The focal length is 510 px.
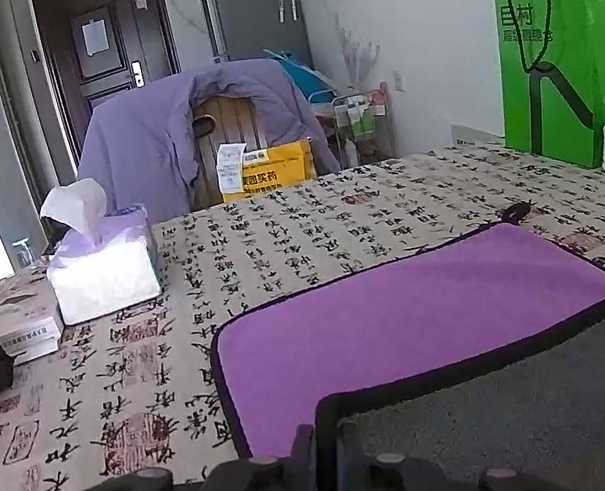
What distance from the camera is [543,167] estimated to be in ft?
1.997

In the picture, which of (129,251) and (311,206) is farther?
(311,206)

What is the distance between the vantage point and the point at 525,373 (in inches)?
6.81

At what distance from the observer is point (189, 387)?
0.329 m

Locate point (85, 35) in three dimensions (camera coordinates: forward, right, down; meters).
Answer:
(4.240, -2.036, -2.024)

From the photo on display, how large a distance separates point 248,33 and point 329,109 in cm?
124.8

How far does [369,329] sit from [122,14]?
15.953ft

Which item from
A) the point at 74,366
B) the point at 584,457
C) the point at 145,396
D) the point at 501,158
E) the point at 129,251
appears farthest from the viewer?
the point at 501,158

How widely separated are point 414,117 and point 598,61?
57.41 inches

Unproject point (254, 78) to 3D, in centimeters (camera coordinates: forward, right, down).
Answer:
(105.6, -10.3, -36.0)

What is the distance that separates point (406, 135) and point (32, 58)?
3.539m

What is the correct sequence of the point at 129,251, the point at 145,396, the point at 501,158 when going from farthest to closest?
1. the point at 501,158
2. the point at 129,251
3. the point at 145,396

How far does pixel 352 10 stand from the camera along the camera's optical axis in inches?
88.42

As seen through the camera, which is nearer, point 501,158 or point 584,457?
point 584,457

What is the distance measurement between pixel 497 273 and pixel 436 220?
5.64 inches

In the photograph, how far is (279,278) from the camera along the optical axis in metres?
0.457

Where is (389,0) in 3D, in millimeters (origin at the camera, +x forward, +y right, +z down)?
(1850, 330, -983)

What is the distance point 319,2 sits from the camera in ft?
8.790

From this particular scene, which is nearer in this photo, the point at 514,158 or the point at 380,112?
the point at 514,158

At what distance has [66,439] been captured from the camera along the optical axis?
0.296 m

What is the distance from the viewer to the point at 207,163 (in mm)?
1113

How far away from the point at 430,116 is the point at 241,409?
5.673 ft

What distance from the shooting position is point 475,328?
1.036ft
